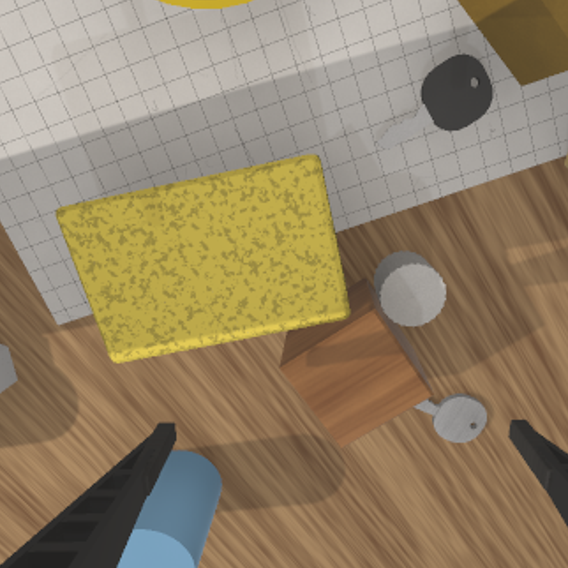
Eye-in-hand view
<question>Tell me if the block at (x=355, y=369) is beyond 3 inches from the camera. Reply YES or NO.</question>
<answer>YES</answer>
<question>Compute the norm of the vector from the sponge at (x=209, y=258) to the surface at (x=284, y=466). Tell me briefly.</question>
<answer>Close to 5.3 inches.</answer>
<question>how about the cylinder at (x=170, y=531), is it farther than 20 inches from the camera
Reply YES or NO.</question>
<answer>NO</answer>
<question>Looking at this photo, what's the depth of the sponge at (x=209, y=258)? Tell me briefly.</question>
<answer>Maybe 6.4 inches.</answer>
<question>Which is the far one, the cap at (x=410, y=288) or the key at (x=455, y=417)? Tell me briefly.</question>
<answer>Probably the key.</answer>
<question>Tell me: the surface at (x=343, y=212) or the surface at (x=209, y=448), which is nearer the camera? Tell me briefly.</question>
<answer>The surface at (x=343, y=212) is closer.</answer>
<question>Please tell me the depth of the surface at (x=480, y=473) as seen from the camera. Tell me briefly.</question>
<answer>Depth: 8.9 inches.</answer>
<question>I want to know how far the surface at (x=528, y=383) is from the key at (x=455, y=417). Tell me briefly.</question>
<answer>approx 1.6 inches</answer>
